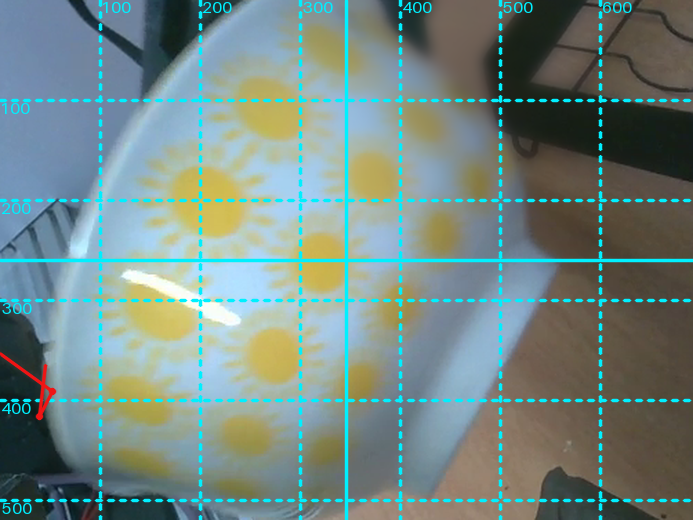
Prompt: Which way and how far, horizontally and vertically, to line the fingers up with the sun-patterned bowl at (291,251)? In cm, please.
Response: right: 0.0, then up: 4.6

